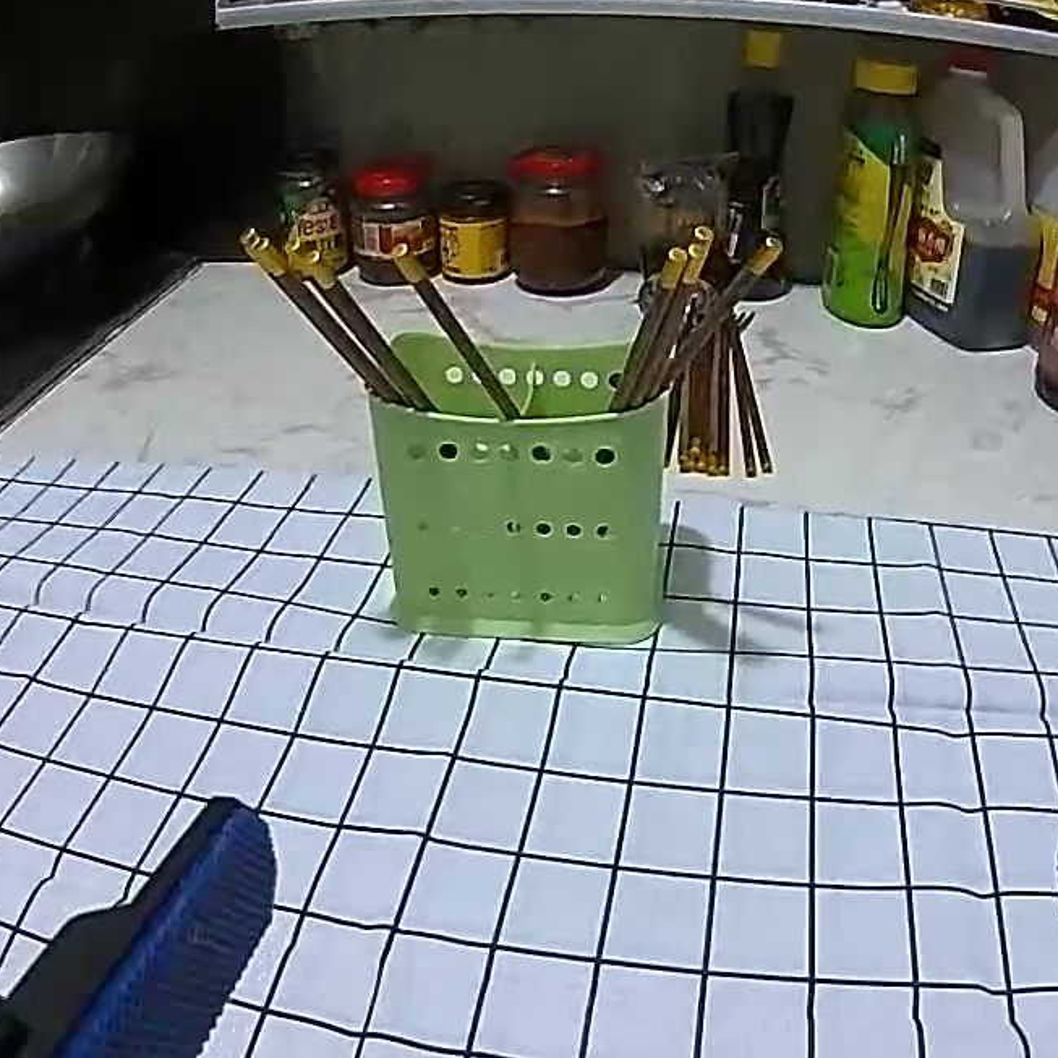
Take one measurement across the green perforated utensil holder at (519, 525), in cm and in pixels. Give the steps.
Actual span: about 14.8 cm
Opposite edges: (512, 637), (521, 348)
Span in pixels = sqrt((521 - 512)^2 + (637 - 348)^2) = 289 px
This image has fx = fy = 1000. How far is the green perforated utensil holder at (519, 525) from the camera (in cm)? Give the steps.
Distance from the camera = focal length * actual span / span in pixels = 1000 * 14.8 / 289 = 51.2 cm
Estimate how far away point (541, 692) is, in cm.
46.9
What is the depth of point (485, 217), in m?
0.91
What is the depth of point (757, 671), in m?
0.49
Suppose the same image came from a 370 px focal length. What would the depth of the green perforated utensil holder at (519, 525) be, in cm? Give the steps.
Distance from the camera = focal length * actual span / span in pixels = 370 * 14.8 / 289 = 18.9 cm
